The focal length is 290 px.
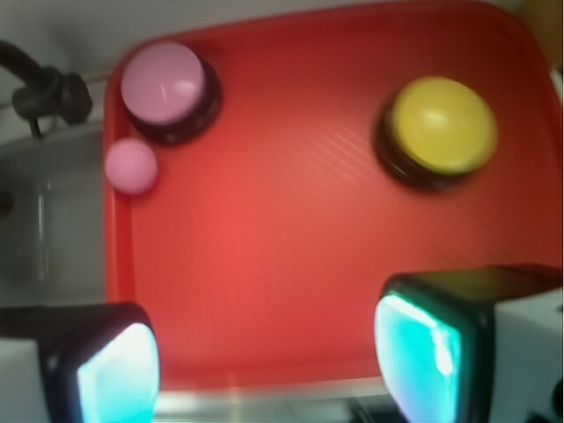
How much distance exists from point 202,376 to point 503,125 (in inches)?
12.73

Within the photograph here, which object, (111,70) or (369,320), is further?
(111,70)

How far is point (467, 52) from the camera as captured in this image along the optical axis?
0.794 ft

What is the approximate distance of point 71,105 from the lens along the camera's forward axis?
9.86 inches

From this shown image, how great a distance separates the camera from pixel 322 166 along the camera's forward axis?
239 millimetres

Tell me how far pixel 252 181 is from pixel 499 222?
202 millimetres

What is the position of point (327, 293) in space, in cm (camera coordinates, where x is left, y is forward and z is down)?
(-4.6, 22.5, 6.0)

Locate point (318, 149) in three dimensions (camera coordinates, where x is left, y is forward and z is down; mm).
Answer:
(-42, 242, -55)

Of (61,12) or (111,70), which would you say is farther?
(111,70)

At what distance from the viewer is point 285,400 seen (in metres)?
0.217

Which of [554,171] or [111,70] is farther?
[111,70]

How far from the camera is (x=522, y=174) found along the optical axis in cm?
22.3

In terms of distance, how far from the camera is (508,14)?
0.233 m

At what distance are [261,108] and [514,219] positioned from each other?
0.746 feet

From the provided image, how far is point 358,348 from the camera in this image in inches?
8.52

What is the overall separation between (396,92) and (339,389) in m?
0.244

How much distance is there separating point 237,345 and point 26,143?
29.4 centimetres

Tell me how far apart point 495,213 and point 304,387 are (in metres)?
0.203

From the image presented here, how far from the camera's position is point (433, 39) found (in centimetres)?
24.6

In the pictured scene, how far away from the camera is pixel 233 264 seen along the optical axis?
23.5 cm

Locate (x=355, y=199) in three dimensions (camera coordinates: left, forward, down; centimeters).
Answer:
(-7.0, 23.3, -1.3)
